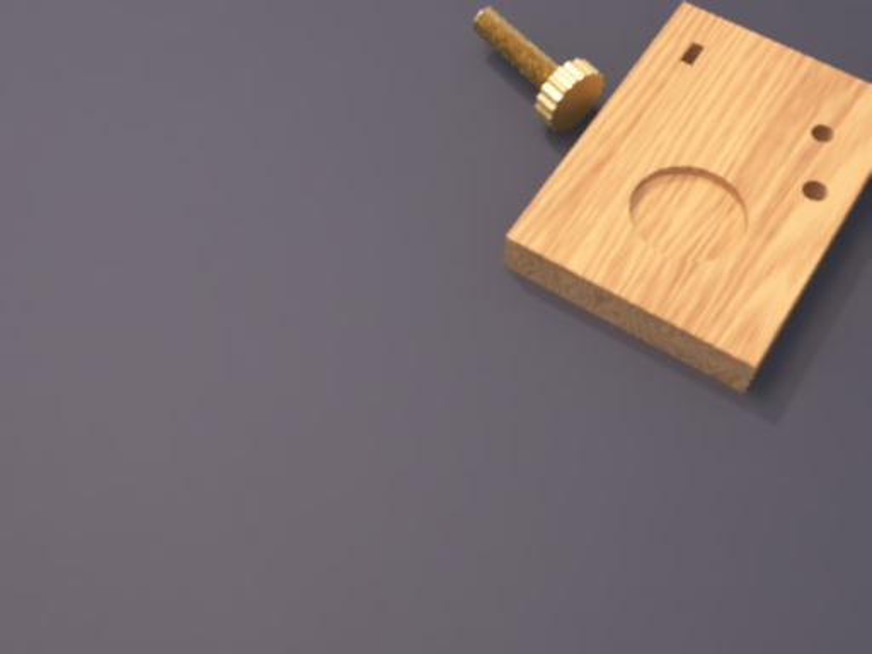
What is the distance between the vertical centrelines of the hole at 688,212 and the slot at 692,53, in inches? 3 inches
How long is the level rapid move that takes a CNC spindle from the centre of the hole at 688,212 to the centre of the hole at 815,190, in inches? 2 inches
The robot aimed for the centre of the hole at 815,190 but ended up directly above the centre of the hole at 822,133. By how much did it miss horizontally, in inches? 1 inch
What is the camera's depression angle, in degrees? 59 degrees
